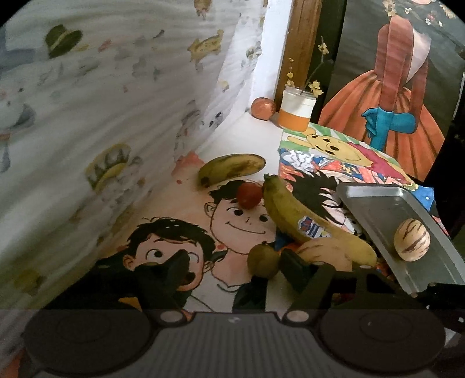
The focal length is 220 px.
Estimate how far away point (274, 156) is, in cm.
36.5
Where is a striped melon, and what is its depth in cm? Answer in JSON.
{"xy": [412, 238], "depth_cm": 18.5}
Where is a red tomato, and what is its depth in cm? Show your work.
Position in the image: (249, 194)
Opposite edges: (249, 182), (249, 208)
Apparent size = 208 - 182 = 26 px
Real size ~ 2.9 cm
Distance from the camera = focal length * real size / apparent size = 220 * 2.9 / 26 = 24.5 cm
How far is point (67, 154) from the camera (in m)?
0.07
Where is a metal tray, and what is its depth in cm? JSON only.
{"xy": [380, 206], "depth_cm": 29.1}
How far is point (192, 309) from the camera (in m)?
0.14
